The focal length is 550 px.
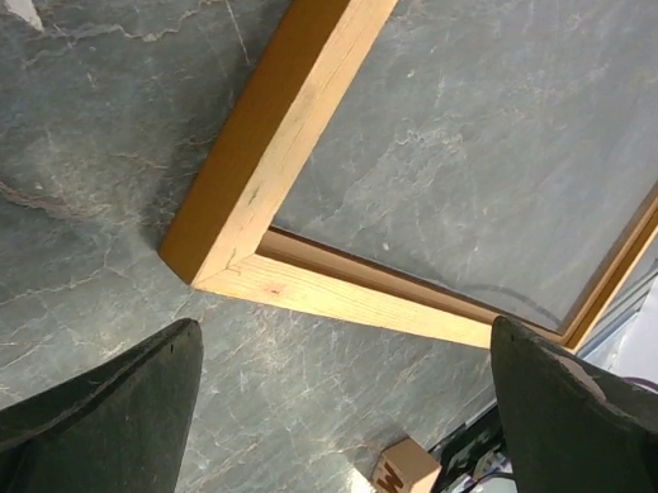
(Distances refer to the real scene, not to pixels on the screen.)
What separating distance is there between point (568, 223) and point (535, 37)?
0.558 ft

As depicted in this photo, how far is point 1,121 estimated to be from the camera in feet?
0.391

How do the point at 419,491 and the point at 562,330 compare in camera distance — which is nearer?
the point at 419,491

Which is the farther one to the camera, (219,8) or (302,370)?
(302,370)

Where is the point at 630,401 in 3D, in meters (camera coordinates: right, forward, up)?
(0.049, 0.085, -0.025)

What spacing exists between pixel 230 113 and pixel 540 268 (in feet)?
0.939

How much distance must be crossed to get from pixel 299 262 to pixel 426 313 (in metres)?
0.093

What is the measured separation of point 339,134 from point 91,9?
86 millimetres

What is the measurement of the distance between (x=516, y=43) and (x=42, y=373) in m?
0.211

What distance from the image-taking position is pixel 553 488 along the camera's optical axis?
10.0 centimetres

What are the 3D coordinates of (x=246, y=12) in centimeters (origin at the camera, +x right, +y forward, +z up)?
(-2.1, 14.3, 6.0)

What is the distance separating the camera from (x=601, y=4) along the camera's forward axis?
0.255 m

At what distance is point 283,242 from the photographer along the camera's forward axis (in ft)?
0.602

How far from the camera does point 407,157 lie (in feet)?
0.711

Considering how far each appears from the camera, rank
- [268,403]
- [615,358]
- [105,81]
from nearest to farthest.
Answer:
[105,81], [268,403], [615,358]

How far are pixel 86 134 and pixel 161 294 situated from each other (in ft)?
0.185

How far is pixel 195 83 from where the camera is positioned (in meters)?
0.144

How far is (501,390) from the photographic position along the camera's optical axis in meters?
0.134

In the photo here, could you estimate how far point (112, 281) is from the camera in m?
0.156

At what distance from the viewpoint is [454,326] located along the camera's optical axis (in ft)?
0.918

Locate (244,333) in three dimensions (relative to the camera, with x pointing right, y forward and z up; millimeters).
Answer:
(-31, 205, -33)

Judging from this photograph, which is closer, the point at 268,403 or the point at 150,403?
the point at 150,403

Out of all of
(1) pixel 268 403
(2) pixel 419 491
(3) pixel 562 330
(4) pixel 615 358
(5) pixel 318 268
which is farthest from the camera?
(4) pixel 615 358
